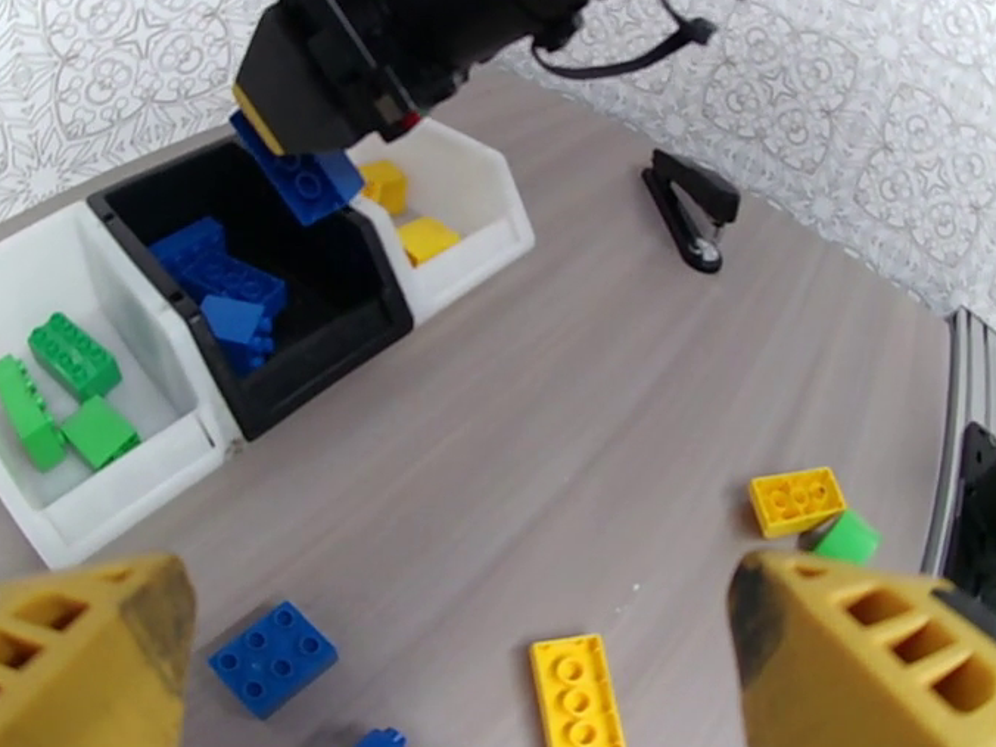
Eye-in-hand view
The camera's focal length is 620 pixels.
Your fingertips get to the blue brick @ (282,653) if you move the hand 7.0 centimeters to the left, 14.3 centimeters down and 6.6 centimeters forward.
In this image, the yellow lego @ (573,685) sits on the gripper's right.
Depth-wise, along the approach, the yellow lego @ (573,685) lies in front of the fingers by 6.4 centimeters.
The lateral offset of the green brick @ (74,358) from the gripper fingertips is 21.9 centimeters to the left.
The forward distance from the fingertips along the gripper's pointing direction to the green brick @ (74,358) is 20.0 centimeters.
